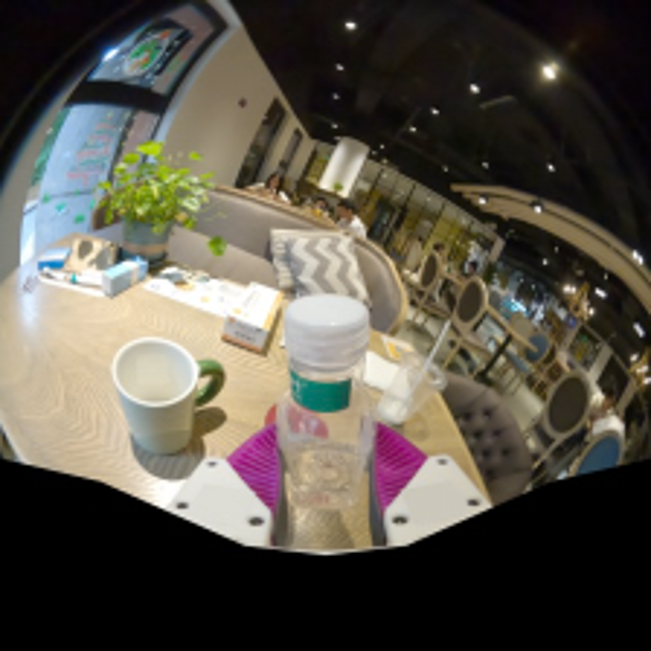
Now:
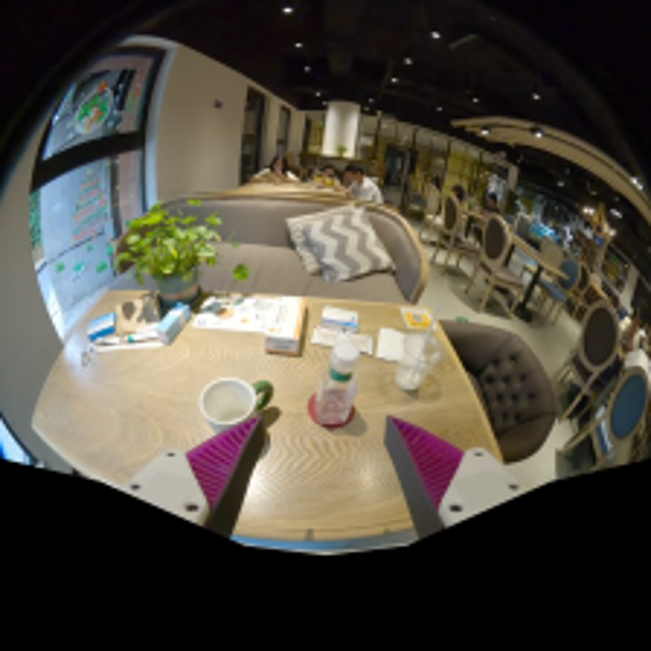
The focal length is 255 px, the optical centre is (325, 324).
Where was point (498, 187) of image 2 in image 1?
[478, 258]
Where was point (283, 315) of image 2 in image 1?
[254, 300]
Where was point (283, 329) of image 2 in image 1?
[250, 315]
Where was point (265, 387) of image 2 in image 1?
[215, 371]
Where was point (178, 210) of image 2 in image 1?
hidden
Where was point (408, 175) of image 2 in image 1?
[392, 230]
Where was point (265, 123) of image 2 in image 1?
[276, 140]
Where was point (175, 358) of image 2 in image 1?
[111, 314]
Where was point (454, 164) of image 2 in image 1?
[442, 228]
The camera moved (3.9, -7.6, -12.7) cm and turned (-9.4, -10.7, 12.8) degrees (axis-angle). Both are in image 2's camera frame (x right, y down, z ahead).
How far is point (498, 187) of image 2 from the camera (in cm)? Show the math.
Same point in image 1: (478, 258)
Lens distortion: too large to triangulate
Depth ≈ 463.9 cm
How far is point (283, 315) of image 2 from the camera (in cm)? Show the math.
Same point in image 1: (254, 300)
Lens distortion: small
Without the rotation = (254, 300) rotated by (9.4, 10.7, -12.8) degrees = (294, 270)
Shift in y = 270 - 315 = -45 px
Pixels from centre = 270 - 324 = -54 px
Depth = (focal length × move down - pixels from centre × move ahead) / shift = (255 × (-7.6) - (-54) × (-12.7)) / (-45) = (-1938 - 685.8) / (-45) = -2623.8 / (-45) = 58.3 cm
